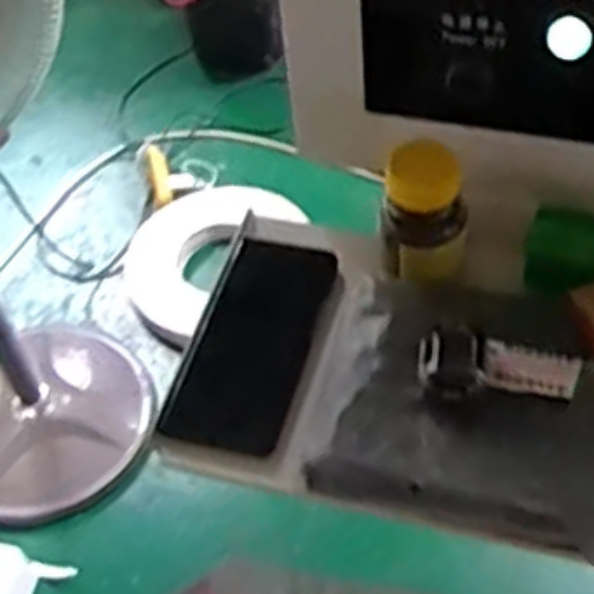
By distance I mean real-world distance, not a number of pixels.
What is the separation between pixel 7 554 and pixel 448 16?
1.349 meters

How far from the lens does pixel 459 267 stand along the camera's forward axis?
2.225 ft

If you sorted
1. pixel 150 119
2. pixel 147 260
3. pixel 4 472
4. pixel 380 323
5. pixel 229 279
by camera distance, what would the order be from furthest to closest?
pixel 150 119 → pixel 147 260 → pixel 4 472 → pixel 229 279 → pixel 380 323

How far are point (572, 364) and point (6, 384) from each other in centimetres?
153.6

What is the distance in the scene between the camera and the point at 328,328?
2.138 ft

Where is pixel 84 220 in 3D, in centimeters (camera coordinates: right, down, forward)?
(-48.6, -17.5, 226.3)

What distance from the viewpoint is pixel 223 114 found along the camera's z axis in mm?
2439

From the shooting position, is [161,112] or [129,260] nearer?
[129,260]

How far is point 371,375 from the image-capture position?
0.597 m

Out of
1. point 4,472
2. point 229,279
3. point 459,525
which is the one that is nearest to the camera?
point 459,525

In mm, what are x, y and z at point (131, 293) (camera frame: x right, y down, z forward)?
(-353, -7, 2105)

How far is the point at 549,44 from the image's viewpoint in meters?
0.577

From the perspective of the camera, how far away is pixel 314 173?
2.328 meters

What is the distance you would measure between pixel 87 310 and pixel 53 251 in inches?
8.92

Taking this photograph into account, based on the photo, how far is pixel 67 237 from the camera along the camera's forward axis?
223.7cm

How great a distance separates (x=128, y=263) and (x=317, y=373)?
1.572 metres

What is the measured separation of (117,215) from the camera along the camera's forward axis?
2242 millimetres

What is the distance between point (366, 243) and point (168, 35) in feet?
6.540

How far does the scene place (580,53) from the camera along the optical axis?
577 mm

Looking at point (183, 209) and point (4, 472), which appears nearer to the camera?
point (4, 472)

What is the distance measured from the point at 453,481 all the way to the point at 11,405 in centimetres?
147.9

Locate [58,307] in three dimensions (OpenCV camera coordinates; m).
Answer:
(-0.509, 0.023, 2.108)
